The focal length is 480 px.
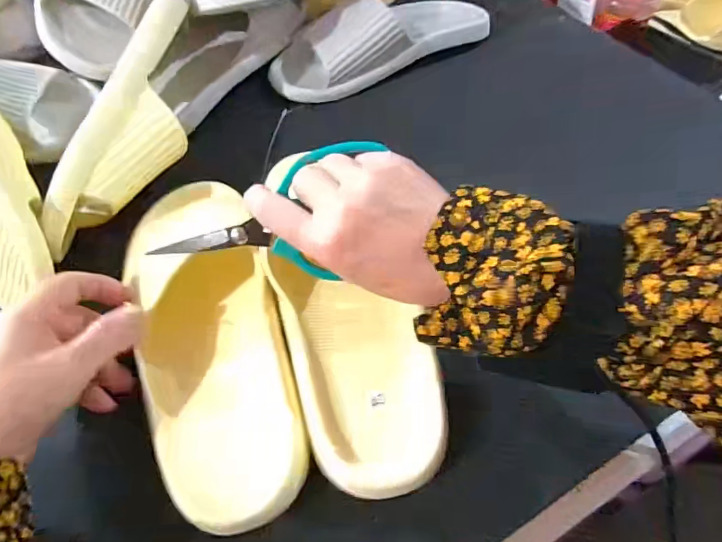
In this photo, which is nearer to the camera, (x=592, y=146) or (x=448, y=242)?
(x=448, y=242)

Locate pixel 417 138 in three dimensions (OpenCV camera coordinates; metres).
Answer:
(0.078, -0.187, 0.671)

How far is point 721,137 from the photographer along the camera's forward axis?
1.754 feet

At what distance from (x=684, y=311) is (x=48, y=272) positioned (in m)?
0.364

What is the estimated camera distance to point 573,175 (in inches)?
24.49

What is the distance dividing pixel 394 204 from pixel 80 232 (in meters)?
0.290

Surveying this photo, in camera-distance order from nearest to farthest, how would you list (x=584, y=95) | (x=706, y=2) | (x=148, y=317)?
(x=148, y=317)
(x=584, y=95)
(x=706, y=2)

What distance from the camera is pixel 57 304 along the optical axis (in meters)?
0.279

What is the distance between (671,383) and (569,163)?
443mm

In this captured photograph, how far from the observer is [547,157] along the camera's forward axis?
635 mm

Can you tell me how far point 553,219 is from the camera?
9.16 inches

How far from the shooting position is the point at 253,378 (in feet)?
1.103

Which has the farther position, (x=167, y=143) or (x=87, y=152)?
(x=167, y=143)

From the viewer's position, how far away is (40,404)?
0.241m

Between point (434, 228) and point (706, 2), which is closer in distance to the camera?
point (434, 228)

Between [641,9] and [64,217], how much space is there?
2.595 feet

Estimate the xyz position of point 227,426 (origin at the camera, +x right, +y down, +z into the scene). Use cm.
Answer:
(-8.9, 10.2, 31.3)

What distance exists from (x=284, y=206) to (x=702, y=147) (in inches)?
20.60

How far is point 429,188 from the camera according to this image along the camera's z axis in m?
0.261

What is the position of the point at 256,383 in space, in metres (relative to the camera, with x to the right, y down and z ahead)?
(-0.074, 0.079, 0.336)

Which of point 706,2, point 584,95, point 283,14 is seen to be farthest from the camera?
point 706,2

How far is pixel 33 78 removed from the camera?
41.3 cm

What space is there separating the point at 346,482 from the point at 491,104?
54.4 centimetres
